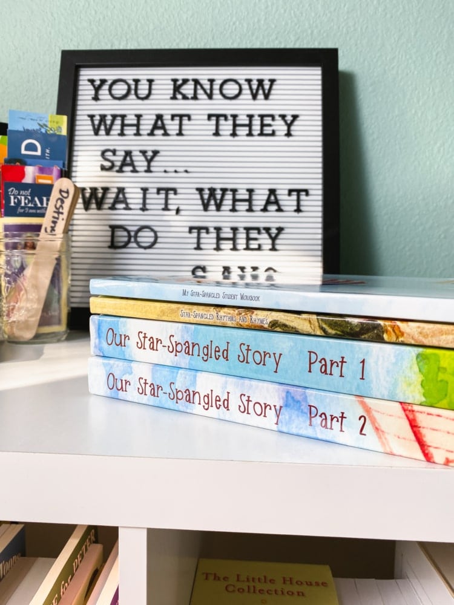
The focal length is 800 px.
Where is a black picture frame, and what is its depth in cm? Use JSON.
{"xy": [230, 63], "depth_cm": 82.1}
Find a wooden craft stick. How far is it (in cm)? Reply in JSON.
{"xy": [41, 264], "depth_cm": 74.8}
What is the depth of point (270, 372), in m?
0.555
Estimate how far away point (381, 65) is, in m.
0.832
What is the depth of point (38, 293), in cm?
74.8
